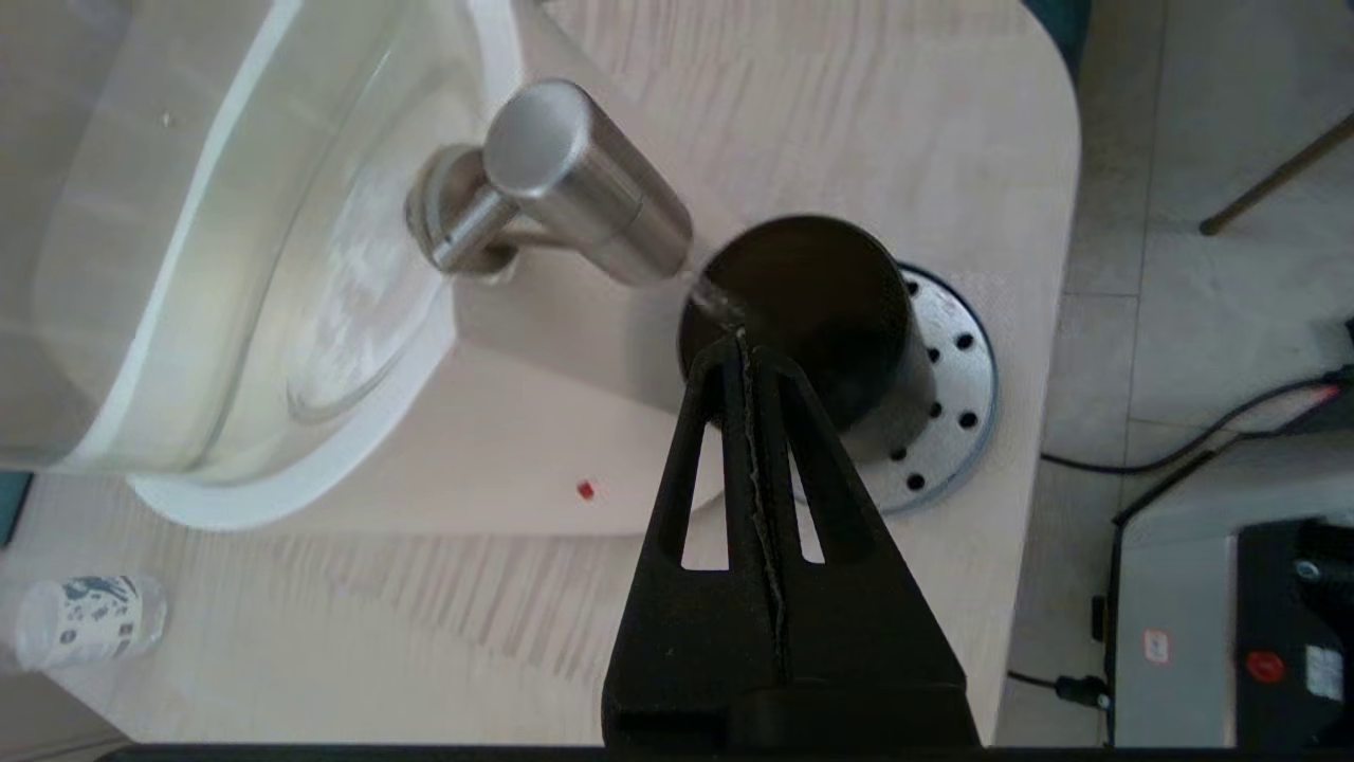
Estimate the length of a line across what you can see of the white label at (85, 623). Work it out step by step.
True size ≈ 6.7 cm
Endpoints: (84, 576), (87, 661)
Apparent size = √((87 − 84)² + (661 − 576)²) = 85 px
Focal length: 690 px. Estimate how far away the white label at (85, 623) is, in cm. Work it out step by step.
Depth = focal length × true size ÷ apparent size = 690 × 6.7 ÷ 85 = 54.4 cm
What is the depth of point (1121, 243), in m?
0.958
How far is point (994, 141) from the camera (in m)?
0.366
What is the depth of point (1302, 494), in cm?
53.1
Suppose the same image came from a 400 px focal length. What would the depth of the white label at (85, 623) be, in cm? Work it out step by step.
Depth = focal length × true size ÷ apparent size = 400 × 6.7 ÷ 85 = 31.5 cm
